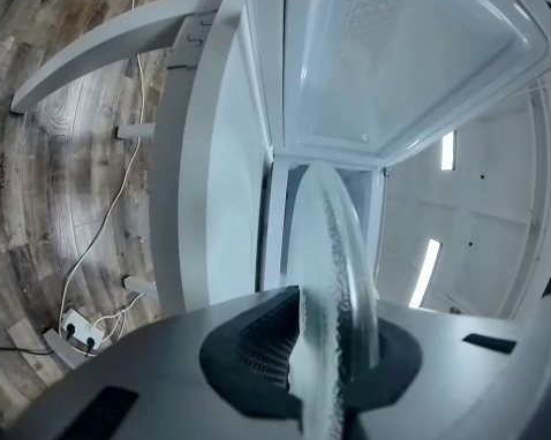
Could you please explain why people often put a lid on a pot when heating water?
A lid keeps heat in, so the water warms up faster.
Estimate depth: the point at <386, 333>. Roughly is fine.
0.05 meters
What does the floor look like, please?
Greyish-brown wood-look planks
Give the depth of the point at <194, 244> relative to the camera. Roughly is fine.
0.12 meters
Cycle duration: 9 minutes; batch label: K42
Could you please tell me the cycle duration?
9 minutes
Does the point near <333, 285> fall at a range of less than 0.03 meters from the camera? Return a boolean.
false
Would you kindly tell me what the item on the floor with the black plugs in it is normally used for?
It is normally used to supply electricity to several devices.
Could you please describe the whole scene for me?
A wide, curved view shows a grey gripper with black parts in front of an open white compartment with a raised lid or door. A clear, textured object stands upright at the gripper. A wood-look floor with cables is on the left, and a pale ceiling with bright lights is on the right.
